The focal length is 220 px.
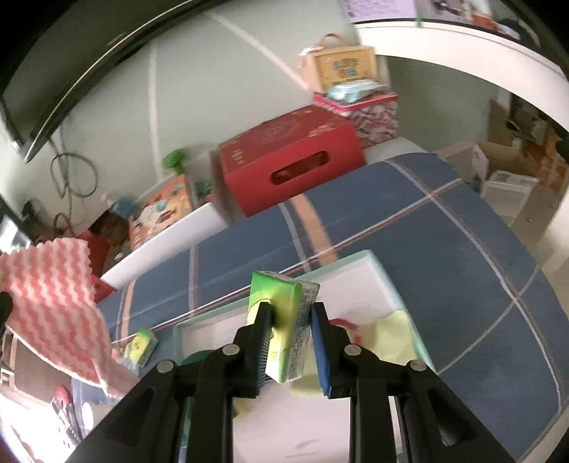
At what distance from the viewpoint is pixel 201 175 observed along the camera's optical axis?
0.65 metres

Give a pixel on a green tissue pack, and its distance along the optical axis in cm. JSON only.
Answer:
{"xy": [285, 321], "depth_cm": 11.7}

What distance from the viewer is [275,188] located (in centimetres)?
49.2

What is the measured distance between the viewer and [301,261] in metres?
0.32

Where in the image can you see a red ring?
(349, 323)

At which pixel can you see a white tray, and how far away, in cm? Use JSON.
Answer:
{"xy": [370, 281], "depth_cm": 26.3}

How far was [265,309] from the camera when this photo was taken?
4.50 inches

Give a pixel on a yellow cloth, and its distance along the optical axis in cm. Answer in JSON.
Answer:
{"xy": [394, 334], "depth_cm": 20.2}

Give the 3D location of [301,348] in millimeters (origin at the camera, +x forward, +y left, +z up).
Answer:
(123, -8, -58)

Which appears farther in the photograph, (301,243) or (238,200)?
(238,200)

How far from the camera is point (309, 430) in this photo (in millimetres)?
183

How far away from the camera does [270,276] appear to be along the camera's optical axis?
0.13 metres

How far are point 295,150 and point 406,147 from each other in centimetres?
34.5

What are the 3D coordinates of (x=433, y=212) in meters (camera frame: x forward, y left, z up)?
(0.286, -0.228, 0.060)

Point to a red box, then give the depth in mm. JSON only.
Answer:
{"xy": [288, 160], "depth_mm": 471}

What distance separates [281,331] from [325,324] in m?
0.03

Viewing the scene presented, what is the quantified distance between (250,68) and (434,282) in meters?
0.70

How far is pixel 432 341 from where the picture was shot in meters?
0.20

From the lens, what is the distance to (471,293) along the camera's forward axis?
0.661 feet

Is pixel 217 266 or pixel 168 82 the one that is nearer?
pixel 217 266

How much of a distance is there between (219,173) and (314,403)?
2.047 ft

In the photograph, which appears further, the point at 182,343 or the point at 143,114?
the point at 143,114
